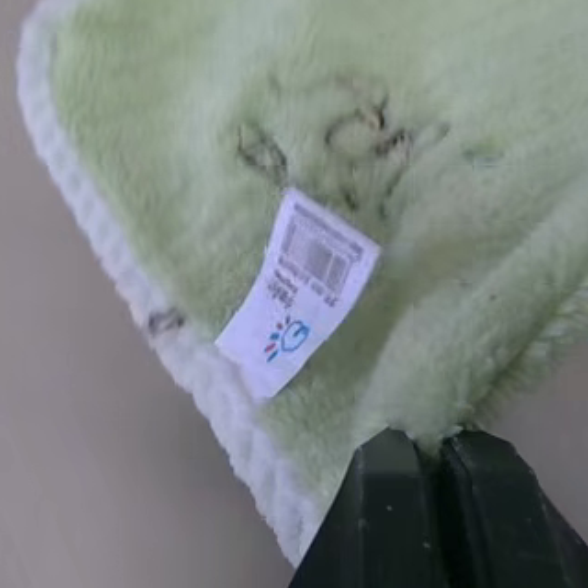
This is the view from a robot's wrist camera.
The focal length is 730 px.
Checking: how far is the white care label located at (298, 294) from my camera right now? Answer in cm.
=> 12.3 centimeters
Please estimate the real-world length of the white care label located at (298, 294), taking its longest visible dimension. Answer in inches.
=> 1.4 inches
